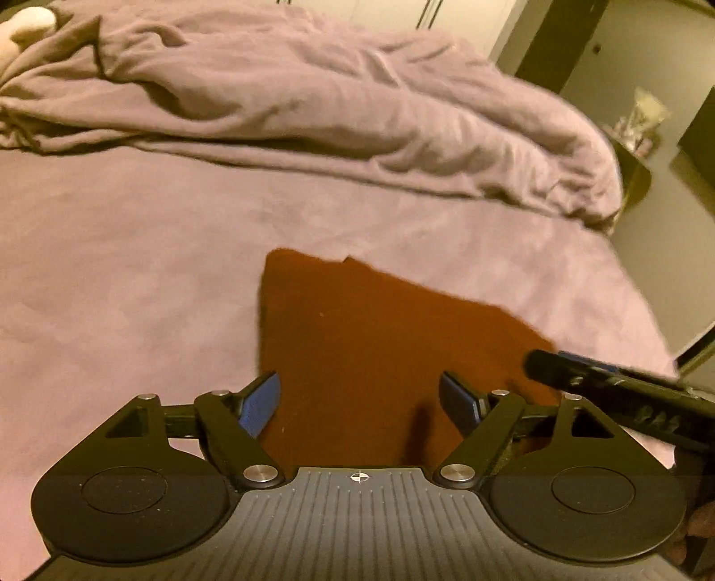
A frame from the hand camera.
**what depth is point (234, 372) at
(in centimeters)**
21.9

**From where this photo was taken, how far away is point (414, 227), in centimeters?**
38.5

**So how far away from us is point (144, 344) in this picture, in centimeters?**
20.8

**what is distance of point (625, 169) to the camera
(in centimeters)**
151.4

**Which is at a greater distance from the camera, point (561, 411) or point (109, 246)?**
point (109, 246)

**how far is it point (234, 372) to point (109, 246)
(in centimeters)**
17.9

**Compute the depth of point (448, 502) in camera coordinates. (in centimeters)**
5.3

**How much is the distance from point (448, 502) to point (144, 344), in centimeters?**
23.4

